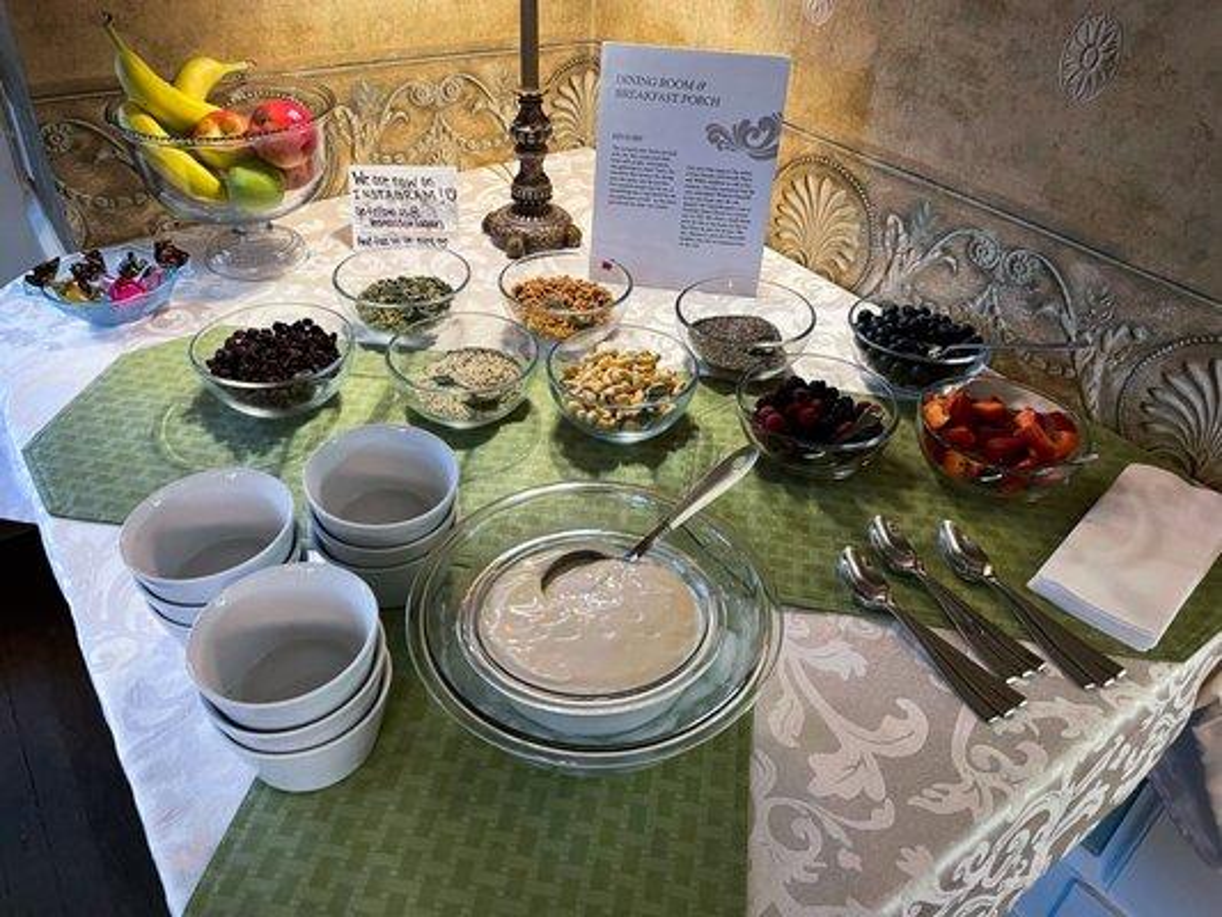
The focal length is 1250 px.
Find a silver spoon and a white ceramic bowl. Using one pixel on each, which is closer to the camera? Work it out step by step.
Silver spoon: pixel (670, 519), depth: about 84.3 cm
White ceramic bowl: pixel (285, 645), depth: about 74.5 cm
Depths: 74.5 < 84.3
Answer: white ceramic bowl
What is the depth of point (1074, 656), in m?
0.811
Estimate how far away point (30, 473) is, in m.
0.916
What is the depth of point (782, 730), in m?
0.767
